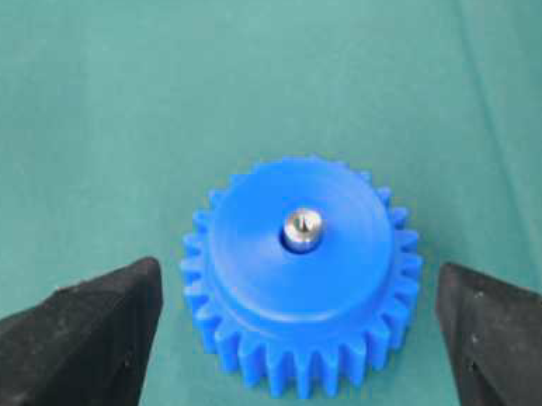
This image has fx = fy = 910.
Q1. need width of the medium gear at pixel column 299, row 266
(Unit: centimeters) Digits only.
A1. 7.6

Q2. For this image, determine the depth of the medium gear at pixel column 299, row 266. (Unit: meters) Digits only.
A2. 0.280

